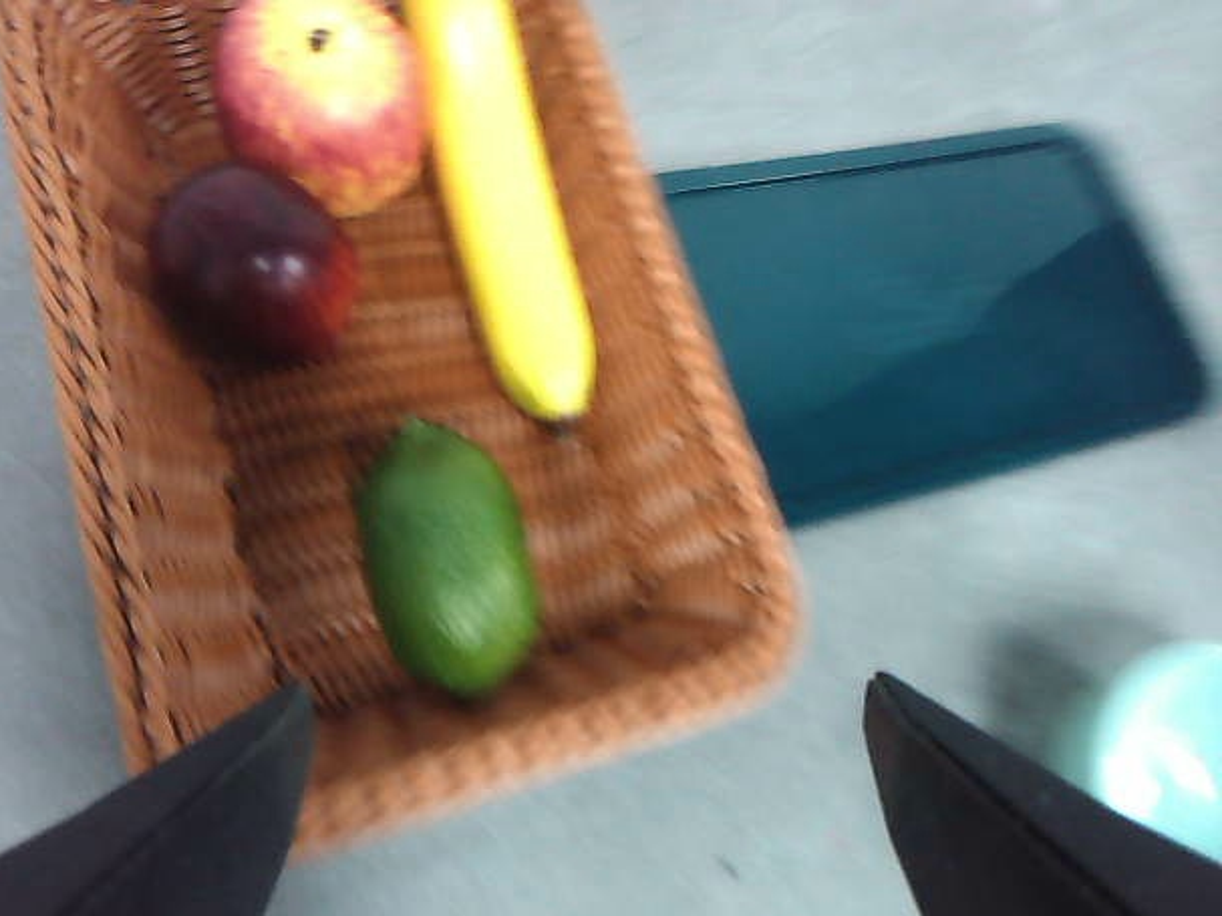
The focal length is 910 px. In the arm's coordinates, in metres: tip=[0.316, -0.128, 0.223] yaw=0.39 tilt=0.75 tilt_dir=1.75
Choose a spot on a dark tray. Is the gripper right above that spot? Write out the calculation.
Dark tray: at (923, 302)
Going straight down, the gripper lands at: (499, 774)
Error right in the picture: about 0.187 m
Error up in the picture: about 0.205 m
Picture right, in the arm's axes = (cos(yaw), sin(yaw)) = (cos(0.39), sin(0.39)) = (0.925, 0.380)
Picture up, in the arm's axes = (-sin(yaw), cos(yaw)) = (-0.380, 0.925)
Move = error right * picture right + error up * picture up = 0.187 * (0.925, 0.380) + 0.205 * (-0.380, 0.925) = (0.095, 0.261) m
Target = tip + move = (0.316, -0.128) + (0.095, 0.261) = (0.411, 0.133) m
Length of the move = sqrt(0.095^2 + 0.261^2) = 0.278 m
Lined up (within 0.02 m)? 0.278 >= 0.02, so no
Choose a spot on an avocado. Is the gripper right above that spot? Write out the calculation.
Avocado: at (445, 558)
Going straight down, the gripper lands at: (499, 774)
Error right in the picture: about -0.018 m
Error up in the picture: about 0.058 m
Picture right, in the arm's axes = (cos(yaw), sin(yaw)) = (cos(0.39), sin(0.39)) = (0.925, 0.380)
Picture up, in the arm's axes = (-sin(yaw), cos(yaw)) = (-0.380, 0.925)
Move = error right * picture right + error up * picture up = -0.018 * (0.925, 0.380) + 0.058 * (-0.380, 0.925) = (-0.039, 0.047) m
Target = tip + move = (0.316, -0.128) + (-0.039, 0.047) = (0.277, -0.081) m
Length of the move = sqrt((-0.039)^2 + 0.047^2) = 0.061 m
Lined up (within 0.02 m)? 0.061 >= 0.02, so no
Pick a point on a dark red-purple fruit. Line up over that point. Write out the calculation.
Dark red-purple fruit: at (252, 260)
Going straight down, the gripper lands at: (499, 774)
Error right in the picture: about -0.080 m
Error up in the picture: about 0.143 m
Picture right, in the arm's axes = (cos(yaw), sin(yaw)) = (cos(0.39), sin(0.39)) = (0.925, 0.380)
Picture up, in the arm's axes = (-sin(yaw), cos(yaw)) = (-0.380, 0.925)
Move = error right * picture right + error up * picture up = -0.080 * (0.925, 0.380) + 0.143 * (-0.380, 0.925) = (-0.128, 0.102) m
Target = tip + move = (0.316, -0.128) + (-0.128, 0.102) = (0.188, -0.026) m
Length of the move = sqrt((-0.128)^2 + 0.102^2) = 0.164 m
Lined up to begin with (within 0.02 m)? 0.164 >= 0.02, so no
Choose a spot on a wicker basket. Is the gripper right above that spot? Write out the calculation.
Wicker basket: at (768, 604)
Going straight down, the gripper lands at: (499, 774)
Error right in the picture: about 0.082 m
Error up in the picture: about 0.050 m
Picture right, in the arm's axes = (cos(yaw), sin(yaw)) = (cos(0.39), sin(0.39)) = (0.925, 0.380)
Picture up, in the arm's axes = (-sin(yaw), cos(yaw)) = (-0.380, 0.925)
Move = error right * picture right + error up * picture up = 0.082 * (0.925, 0.380) + 0.050 * (-0.380, 0.925) = (0.057, 0.077) m
Target = tip + move = (0.316, -0.128) + (0.057, 0.077) = (0.373, -0.051) m
Length of the move = sqrt(0.057^2 + 0.077^2) = 0.096 m
Lined up (within 0.02 m)? 0.096 >= 0.02, so no
